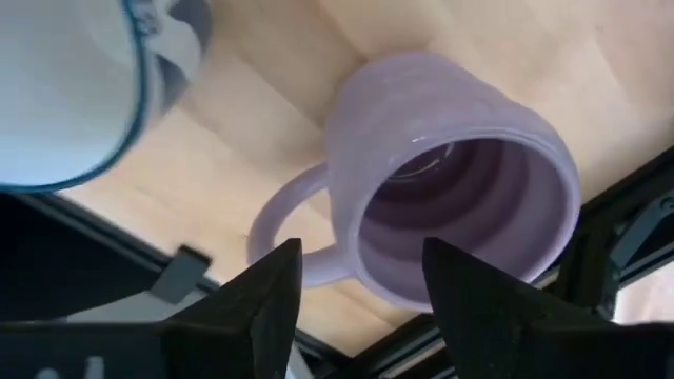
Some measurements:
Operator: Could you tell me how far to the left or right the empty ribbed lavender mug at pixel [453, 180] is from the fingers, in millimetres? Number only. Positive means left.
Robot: -52
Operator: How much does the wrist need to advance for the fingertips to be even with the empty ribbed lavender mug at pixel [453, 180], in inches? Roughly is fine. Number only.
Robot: 3
